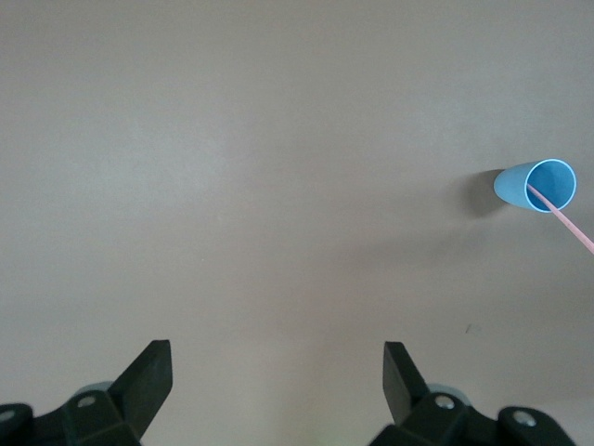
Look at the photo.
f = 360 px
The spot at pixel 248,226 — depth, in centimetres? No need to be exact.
about 62 centimetres

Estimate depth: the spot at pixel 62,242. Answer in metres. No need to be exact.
about 0.62 metres

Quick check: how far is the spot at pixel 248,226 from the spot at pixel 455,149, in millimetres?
about 380 millimetres

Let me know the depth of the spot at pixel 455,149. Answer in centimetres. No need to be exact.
about 62 centimetres

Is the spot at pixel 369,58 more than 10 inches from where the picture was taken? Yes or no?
yes

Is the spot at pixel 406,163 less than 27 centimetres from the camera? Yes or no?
no

